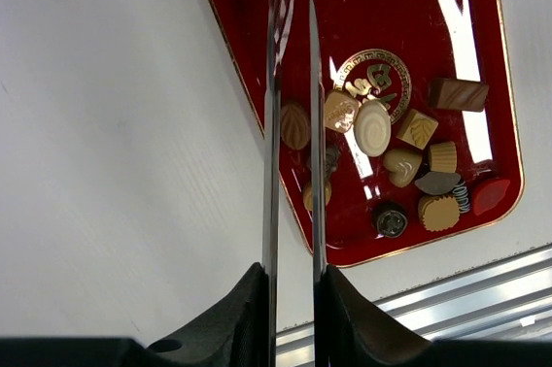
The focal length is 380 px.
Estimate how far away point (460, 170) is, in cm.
28.8
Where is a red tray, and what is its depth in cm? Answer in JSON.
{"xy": [430, 36], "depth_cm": 25.4}
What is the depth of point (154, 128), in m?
0.282
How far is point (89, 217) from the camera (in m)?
0.312
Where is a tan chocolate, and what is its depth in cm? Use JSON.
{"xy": [419, 126], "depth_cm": 26.1}
